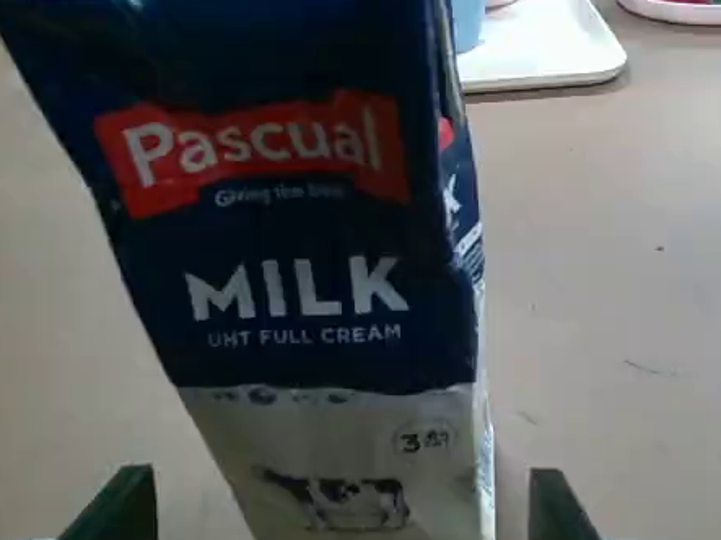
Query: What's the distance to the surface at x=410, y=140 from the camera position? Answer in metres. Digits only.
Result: 0.10
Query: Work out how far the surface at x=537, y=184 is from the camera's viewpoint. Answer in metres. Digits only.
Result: 0.38
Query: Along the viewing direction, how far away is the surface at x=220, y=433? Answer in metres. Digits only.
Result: 0.15
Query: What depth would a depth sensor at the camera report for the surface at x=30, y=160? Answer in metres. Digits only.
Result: 0.50
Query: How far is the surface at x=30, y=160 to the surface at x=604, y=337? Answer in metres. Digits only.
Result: 0.45
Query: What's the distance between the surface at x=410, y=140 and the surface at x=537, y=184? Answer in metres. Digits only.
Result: 0.30
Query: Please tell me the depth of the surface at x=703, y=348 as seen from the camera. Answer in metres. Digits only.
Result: 0.27
